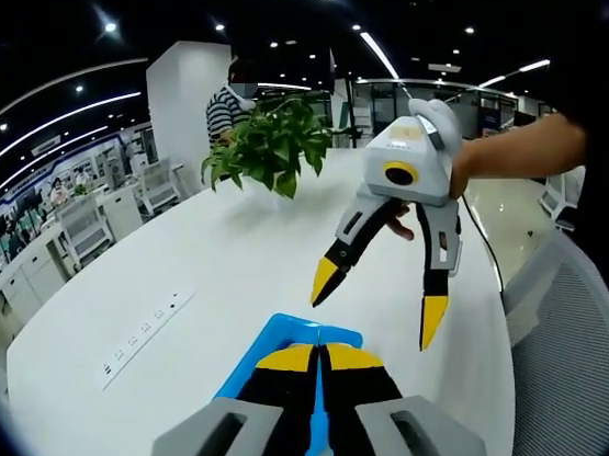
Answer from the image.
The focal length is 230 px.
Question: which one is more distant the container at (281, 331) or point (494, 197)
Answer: Point (494, 197) sits farther back.

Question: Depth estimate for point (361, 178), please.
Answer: Approximately 97.6 centimeters.

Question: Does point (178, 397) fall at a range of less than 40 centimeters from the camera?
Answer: yes

